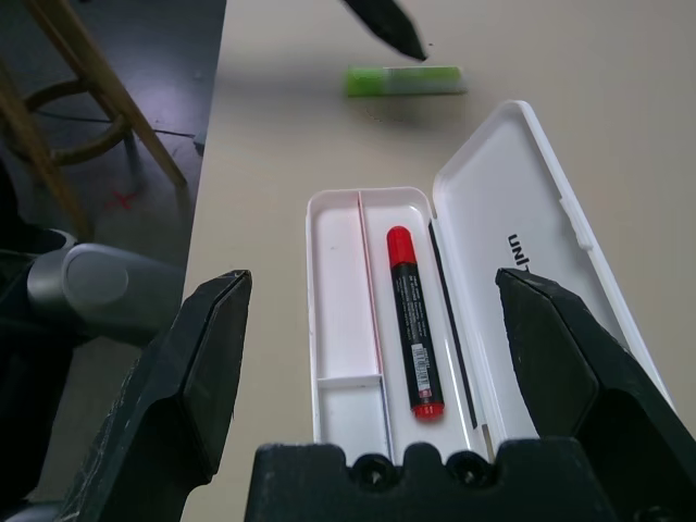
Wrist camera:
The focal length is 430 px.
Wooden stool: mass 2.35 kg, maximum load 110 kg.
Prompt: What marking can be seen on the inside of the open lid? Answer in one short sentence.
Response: The lid has dark lettering on it that looks like "uni".

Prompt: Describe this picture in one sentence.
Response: A gripper's black jaws are over a beige table holding an open white case with a red and black marker in it, with a green and whitish stick-shaped object lying beyond the case and a wooden stool on the floor to the left.

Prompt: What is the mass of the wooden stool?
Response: 2.35 kg

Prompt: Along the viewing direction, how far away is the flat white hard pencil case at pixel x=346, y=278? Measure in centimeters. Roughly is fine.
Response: around 28 centimeters

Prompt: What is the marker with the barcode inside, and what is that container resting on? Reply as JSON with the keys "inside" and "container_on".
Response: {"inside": "open white plastic case", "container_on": "beige table"}

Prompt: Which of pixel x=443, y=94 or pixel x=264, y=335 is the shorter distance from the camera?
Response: pixel x=264, y=335

